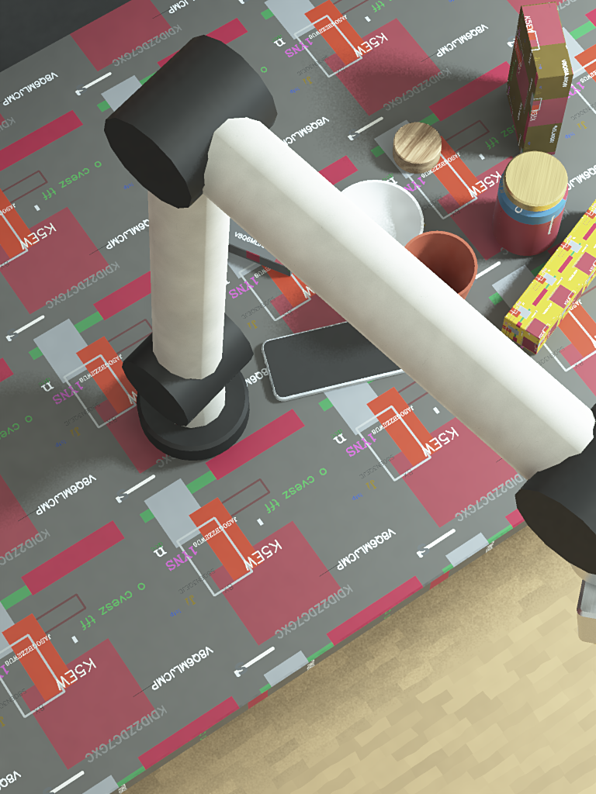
Input: So how far away from us is the cylinder near (417, 147) in this picture?
A. 309 cm B. 216 cm
Output: B. 216 cm
Input: What's the depth of the jar near (530, 203) in this frame?
A. 203 cm B. 300 cm
Output: A. 203 cm
Input: How far away does the phone near (323, 361) sit from the point where this was shot?
A. 414 cm B. 293 cm C. 207 cm
Output: C. 207 cm
Input: From where this photo was taken, how far away is the box near (538, 78)?
A. 203 cm B. 755 cm C. 105 cm D. 391 cm
Output: A. 203 cm
Input: Work out whether the surface at (563, 568) or the surface at (479, 130) is the more distant one.
A. the surface at (479, 130) B. the surface at (563, 568)
Output: B. the surface at (563, 568)
Input: depth of the surface at (233, 236)
A. 332 cm B. 135 cm C. 212 cm
Output: C. 212 cm
